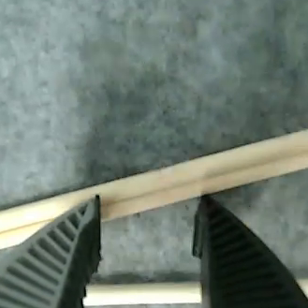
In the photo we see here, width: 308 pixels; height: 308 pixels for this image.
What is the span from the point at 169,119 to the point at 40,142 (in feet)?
0.136

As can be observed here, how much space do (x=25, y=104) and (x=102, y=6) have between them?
38 millimetres

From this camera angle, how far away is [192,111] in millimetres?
128

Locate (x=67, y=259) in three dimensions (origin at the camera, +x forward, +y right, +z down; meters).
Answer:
(0.100, -0.020, 0.025)

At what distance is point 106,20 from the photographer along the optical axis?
0.392 feet

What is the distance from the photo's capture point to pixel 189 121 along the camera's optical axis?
0.424ft

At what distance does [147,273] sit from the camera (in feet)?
0.481

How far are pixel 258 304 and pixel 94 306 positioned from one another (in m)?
0.080

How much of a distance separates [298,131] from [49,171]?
7.9cm

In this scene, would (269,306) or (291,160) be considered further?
(291,160)

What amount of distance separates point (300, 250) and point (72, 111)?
8.7cm

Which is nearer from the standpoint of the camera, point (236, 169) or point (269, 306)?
point (269, 306)

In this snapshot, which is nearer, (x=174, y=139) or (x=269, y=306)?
(x=269, y=306)

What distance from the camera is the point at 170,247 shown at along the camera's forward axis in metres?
0.143

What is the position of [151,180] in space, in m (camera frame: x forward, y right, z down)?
(0.132, -0.001, 0.008)

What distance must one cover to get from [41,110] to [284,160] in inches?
2.99

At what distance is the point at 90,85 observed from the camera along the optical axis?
0.126 m

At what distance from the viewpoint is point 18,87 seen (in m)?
0.127

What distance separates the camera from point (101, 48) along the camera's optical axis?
0.122 m

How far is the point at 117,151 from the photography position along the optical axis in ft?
0.439

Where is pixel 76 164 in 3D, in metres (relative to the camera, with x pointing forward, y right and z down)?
(0.136, -0.025, 0.003)
